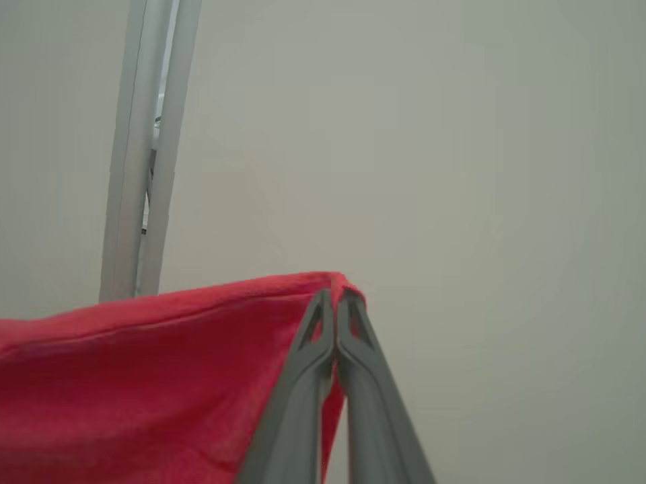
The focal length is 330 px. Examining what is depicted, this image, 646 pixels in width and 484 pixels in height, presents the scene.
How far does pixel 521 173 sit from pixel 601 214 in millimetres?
91

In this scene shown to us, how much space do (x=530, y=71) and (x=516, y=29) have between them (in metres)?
0.044

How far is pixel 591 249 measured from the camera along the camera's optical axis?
330 millimetres

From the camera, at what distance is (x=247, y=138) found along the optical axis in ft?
1.255

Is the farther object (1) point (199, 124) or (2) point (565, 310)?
(1) point (199, 124)

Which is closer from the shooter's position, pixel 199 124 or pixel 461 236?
pixel 461 236

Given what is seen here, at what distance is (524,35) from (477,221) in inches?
7.45

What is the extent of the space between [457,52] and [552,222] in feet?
0.654

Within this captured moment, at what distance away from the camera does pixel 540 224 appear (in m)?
0.338

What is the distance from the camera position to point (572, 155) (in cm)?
33.0

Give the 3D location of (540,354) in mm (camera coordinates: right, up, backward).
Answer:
(237, -122, -343)

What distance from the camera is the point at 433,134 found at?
35.2 centimetres

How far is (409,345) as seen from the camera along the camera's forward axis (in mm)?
373

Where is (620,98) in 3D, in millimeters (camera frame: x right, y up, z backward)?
(293, 142, -320)

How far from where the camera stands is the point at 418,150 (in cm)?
35.5

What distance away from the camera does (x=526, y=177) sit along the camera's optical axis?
1.113ft

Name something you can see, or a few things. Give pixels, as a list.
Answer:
- red garment (102, 377)
